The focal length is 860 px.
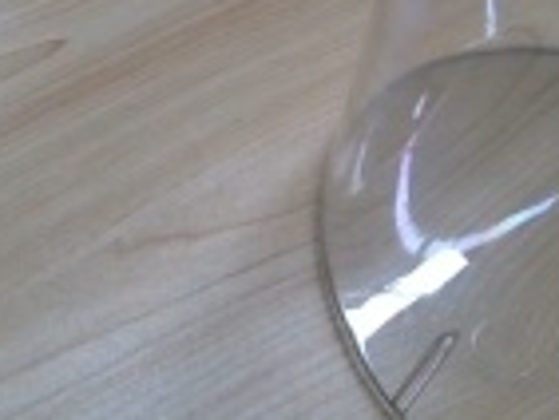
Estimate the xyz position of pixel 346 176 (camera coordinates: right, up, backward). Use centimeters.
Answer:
(1.5, 0.8, -20.0)

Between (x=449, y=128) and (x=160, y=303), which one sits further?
(x=449, y=128)

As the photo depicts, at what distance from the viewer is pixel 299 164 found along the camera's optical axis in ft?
0.655

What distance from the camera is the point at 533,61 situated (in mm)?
238

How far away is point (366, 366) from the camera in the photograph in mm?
173

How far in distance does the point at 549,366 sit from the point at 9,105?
12.9 centimetres

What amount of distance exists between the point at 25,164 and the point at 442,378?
9.7 centimetres

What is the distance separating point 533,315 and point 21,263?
107 millimetres

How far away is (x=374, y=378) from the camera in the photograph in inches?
6.76

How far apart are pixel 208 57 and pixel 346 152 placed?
0.139ft

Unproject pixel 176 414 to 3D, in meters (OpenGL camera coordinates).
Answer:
(-0.019, -0.038, -0.158)

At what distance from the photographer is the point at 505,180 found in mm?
210

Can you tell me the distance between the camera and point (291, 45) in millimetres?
222

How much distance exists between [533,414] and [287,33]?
0.359 feet

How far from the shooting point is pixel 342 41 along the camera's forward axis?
0.744 feet

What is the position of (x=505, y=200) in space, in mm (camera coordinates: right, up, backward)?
(52, 2, -207)

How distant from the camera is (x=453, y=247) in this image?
195 millimetres

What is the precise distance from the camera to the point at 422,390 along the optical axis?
0.566ft

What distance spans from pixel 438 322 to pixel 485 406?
0.061ft

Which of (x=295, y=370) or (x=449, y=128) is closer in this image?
(x=295, y=370)
